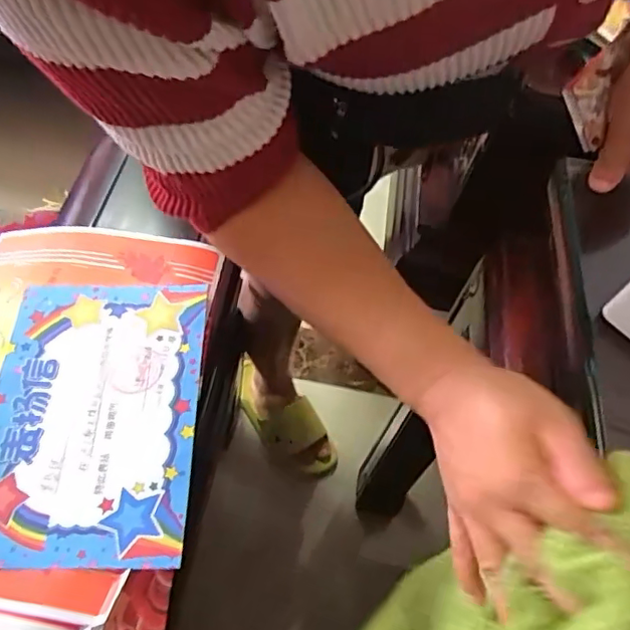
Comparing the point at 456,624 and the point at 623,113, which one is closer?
the point at 456,624

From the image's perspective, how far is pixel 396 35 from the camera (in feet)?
0.85

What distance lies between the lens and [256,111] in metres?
0.31

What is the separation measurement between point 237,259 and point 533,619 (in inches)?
10.26

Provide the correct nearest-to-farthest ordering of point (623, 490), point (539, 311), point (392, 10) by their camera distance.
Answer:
point (392, 10), point (623, 490), point (539, 311)

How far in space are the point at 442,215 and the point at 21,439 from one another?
700 millimetres

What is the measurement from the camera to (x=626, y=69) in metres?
0.43

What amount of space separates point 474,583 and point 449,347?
0.438 ft

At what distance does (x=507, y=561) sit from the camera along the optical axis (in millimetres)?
298

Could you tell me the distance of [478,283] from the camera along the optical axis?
0.59 metres

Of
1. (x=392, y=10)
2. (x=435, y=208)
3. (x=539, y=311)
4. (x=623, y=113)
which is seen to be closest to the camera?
(x=392, y=10)

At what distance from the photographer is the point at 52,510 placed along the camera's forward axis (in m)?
0.34

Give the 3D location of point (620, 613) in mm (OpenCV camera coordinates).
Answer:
(121, 120, 235)

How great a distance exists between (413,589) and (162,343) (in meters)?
0.24

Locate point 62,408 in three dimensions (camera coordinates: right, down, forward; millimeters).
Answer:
(-173, 65, 377)

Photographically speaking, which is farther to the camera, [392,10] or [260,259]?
[260,259]

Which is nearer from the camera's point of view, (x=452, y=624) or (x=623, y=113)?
(x=452, y=624)

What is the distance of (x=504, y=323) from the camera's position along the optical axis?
0.52 metres

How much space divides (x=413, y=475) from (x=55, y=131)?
3.960 ft

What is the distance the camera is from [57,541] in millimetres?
327

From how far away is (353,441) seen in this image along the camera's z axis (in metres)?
1.08

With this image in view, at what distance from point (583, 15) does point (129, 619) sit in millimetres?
396

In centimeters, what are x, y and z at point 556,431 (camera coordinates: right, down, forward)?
(11.7, 5.9, 29.2)
